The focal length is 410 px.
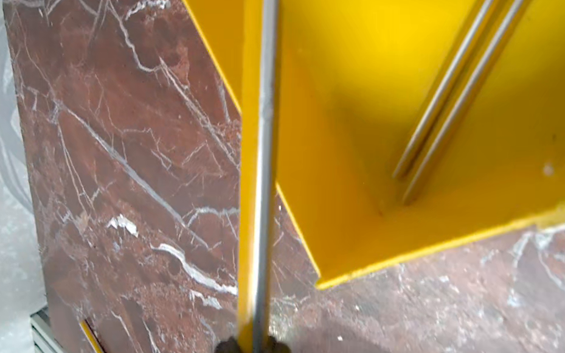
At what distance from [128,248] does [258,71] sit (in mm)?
349

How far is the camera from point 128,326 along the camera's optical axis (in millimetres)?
425

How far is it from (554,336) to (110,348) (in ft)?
1.40

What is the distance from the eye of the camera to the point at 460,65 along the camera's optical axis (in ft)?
0.55

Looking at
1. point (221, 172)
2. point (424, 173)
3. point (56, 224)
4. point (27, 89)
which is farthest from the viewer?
point (56, 224)

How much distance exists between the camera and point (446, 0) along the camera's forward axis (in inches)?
6.44

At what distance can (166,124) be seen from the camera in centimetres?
30.0

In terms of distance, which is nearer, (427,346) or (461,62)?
(461,62)

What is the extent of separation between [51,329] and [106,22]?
0.45 meters

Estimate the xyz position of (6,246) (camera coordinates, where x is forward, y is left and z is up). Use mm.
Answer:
(569, 394, -91)

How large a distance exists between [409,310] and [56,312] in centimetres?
50.2

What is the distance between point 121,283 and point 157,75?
0.21 meters

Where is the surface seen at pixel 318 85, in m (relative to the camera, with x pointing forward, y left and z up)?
(0.206, -0.017, 0.044)

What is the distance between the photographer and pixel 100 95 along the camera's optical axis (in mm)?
347

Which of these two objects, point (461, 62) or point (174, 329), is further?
point (174, 329)

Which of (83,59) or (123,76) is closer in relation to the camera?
(123,76)

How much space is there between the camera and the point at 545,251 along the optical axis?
175 millimetres

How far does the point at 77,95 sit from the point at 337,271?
0.32m

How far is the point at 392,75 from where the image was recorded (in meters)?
0.19

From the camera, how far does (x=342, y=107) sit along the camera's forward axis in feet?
0.67

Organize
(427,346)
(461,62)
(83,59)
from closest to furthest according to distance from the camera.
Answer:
1. (461,62)
2. (427,346)
3. (83,59)

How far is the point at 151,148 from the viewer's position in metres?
0.32

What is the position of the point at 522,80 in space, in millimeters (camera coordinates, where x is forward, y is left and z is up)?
(158, -89, 34)
